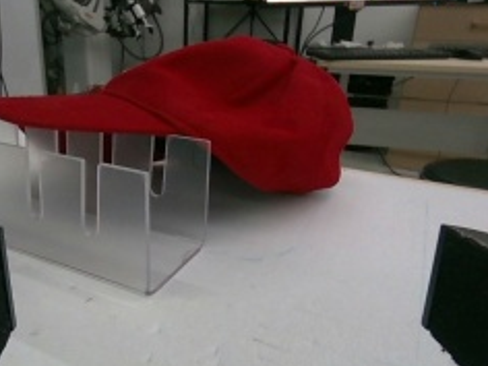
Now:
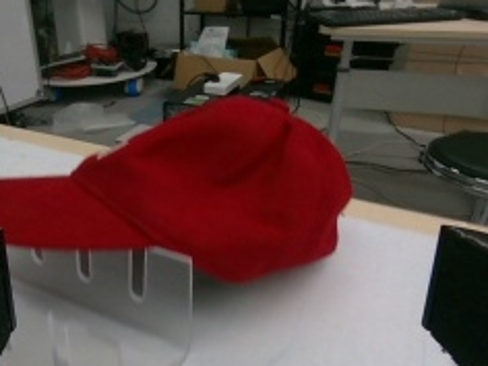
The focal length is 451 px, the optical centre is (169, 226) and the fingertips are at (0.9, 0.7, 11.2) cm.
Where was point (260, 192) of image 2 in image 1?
[270, 108]
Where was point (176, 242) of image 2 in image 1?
[196, 129]
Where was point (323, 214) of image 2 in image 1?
[328, 128]
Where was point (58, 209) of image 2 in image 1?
[87, 106]
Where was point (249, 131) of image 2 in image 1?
[260, 57]
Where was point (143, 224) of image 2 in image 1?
[166, 113]
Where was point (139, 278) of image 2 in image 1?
[157, 181]
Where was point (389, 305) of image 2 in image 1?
[390, 222]
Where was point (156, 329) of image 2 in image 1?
[172, 230]
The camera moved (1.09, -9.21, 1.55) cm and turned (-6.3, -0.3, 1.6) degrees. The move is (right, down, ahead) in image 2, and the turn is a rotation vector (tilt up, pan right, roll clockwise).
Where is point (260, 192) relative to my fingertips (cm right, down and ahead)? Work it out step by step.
Match in image 1: (270, 108)
Lens distortion: small
Corrected for the turn = (270, 108) rotated by (6.3, 0.3, -1.6) degrees = (272, 50)
Shift in y = 50 - 192 = -142 px
Pixels from centre = 50 - 226 = -176 px
Depth = (focal length * move down - pixels from centre * move ahead) / shift = (451 * (-9.21) - (-176) * 1.55) / (-142) = (-4153.71 - (-272.8)) / (-142) = -3880.91 / (-142) = 27.3 cm
Right of the camera = (x - centre x) * depth / focal length = (260 - 169) * 27.3 / 451 = 5.5 cm
Down from the camera = (y - centre y) * depth / focal length = (192 - 226) * 27.3 / 451 = -2.1 cm
Offset = (right, down, depth) - fingertips = (5.5, -2.1, 27.3) - (0.9, 0.7, 11.2) = (4.6, -2.8, 16.1) cm
Between the fingers? no
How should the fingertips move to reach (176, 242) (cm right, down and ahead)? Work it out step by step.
Match in image 1: (196, 129)
Lens distortion: small
Corrected for the turn = (196, 129) rotated by (6.3, 0.3, -1.6) degrees = (196, 75)
Shift in y = 75 - 242 = -167 px
Pixels from centre = 75 - 226 = -151 px
Depth = (focal length * move down - pixels from centre * move ahead) / shift = (451 * (-9.21) - (-151) * 1.55) / (-167) = (-4153.71 - (-234.05)) / (-167) = -3919.66 / (-167) = 23.5 cm
Right of the camera = (x - centre x) * depth / focal length = (176 - 169) * 23.5 / 451 = 0.4 cm
Down from the camera = (y - centre y) * depth / focal length = (242 - 226) * 23.5 / 451 = 0.8 cm
Offset = (right, down, depth) - fingertips = (0.4, 0.8, 23.5) - (0.9, 0.7, 11.2) = (-0.5, 0.1, 12.3) cm
Between the fingers? no
